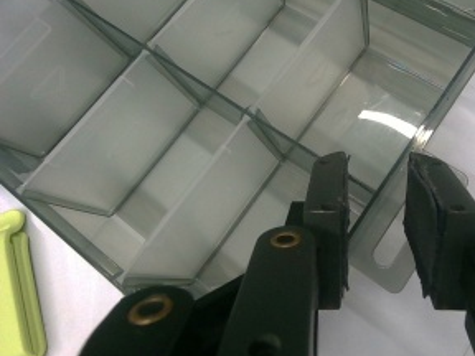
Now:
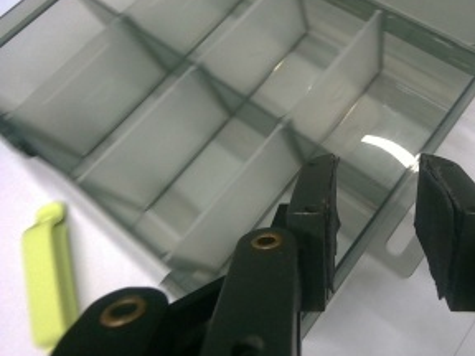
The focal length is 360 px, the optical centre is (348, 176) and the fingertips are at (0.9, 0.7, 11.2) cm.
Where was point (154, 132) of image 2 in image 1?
[108, 128]
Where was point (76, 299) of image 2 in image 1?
[41, 317]
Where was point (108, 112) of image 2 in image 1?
[65, 105]
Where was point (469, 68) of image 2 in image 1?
[467, 39]
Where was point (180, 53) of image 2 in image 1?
[135, 36]
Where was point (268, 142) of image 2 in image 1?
[235, 135]
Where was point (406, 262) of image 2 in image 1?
[394, 280]
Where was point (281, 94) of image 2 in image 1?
[255, 78]
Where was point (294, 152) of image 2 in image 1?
[270, 146]
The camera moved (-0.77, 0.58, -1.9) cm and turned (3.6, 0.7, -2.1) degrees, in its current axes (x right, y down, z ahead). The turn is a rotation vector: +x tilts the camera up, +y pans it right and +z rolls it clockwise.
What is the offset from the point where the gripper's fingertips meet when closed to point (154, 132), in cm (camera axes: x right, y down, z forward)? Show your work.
Match in image 1: (108, 128)
Lens distortion: small
Corrected for the turn = (108, 128) rotated by (-3.6, -0.7, 2.1) degrees = (105, 142)
Shift in x = 105 − 154 = -49 px
Pixels from centre = 105 − 348 = -243 px
Depth = (focal length × move right − pixels from centre × move ahead) / shift = (360 × (-0.77) − (-243) × (-1.9)) / (-49) = (-277.2 − 461.7) / (-49) = -738.9 / (-49) = 15.1 cm
Right of the camera = (x − centre x) × depth / focal length = (154 − 348) × 15.1 / 360 = -8.1 cm
Down from the camera = (y − centre y) × depth / focal length = (132 − 176) × 15.1 / 360 = -1.8 cm
From the fingertips = (right, down, depth) − fingertips = (-8.1, -1.8, 15.1) − (0.9, 0.7, 11.2) = (-9.0, -2.5, 3.9) cm
Between the fingers? no
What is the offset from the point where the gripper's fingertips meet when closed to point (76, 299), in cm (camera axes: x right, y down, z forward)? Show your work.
Match in image 1: (41, 317)
Lens distortion: small
Corrected for the turn = (41, 317) rotated by (-3.6, -0.7, 2.1) degrees = (19, 333)
Shift in x = 19 − 76 = -57 px
Pixels from centre = 19 − 348 = -329 px
Depth = (focal length × move right − pixels from centre × move ahead) / shift = (360 × (-0.77) − (-329) × (-1.9)) / (-57) = (-277.2 − 625.1) / (-57) = -902.3 / (-57) = 15.8 cm
Right of the camera ≈ -12.1 cm
Down from the camera ≈ 5.5 cm
From the fingertips = (right, down, depth) − fingertips = (-12.1, 5.5, 15.8) − (0.9, 0.7, 11.2) = (-13.0, 4.8, 4.6) cm
Between the fingers? no
